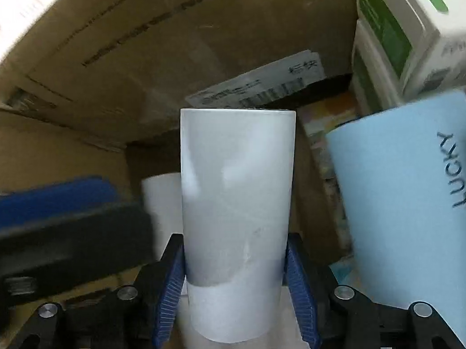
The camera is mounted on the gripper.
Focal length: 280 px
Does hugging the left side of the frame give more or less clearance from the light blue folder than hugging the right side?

More

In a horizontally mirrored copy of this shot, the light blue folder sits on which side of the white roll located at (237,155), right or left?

Left

